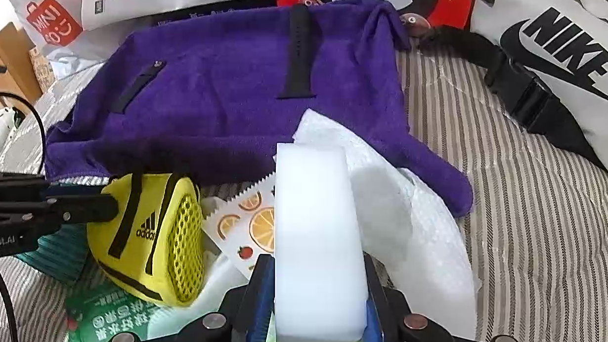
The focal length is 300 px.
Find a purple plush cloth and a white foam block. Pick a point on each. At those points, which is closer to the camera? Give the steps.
Purple plush cloth: at (210, 118), depth ≈ 24.8 cm
White foam block: at (321, 275), depth ≈ 9.4 cm
Depths: 9.4 < 24.8
Answer: white foam block
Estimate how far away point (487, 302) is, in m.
0.150
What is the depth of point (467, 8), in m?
0.255
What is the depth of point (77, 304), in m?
0.160
